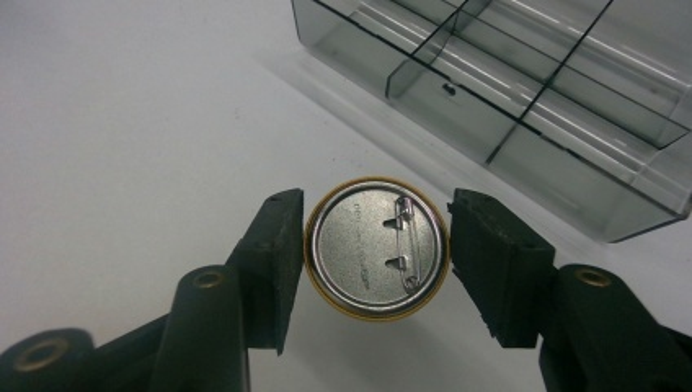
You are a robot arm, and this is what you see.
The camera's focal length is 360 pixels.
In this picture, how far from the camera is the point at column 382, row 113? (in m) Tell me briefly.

The depth is 0.189 metres.

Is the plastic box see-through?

Yes, it's transparent.

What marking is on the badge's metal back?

Faint small lettering.

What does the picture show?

Two black gripper fingers are at either side of a round pin badge seen from the back, above a white surface with a clear divided plastic box nearby.

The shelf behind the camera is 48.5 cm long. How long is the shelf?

48.5 cm

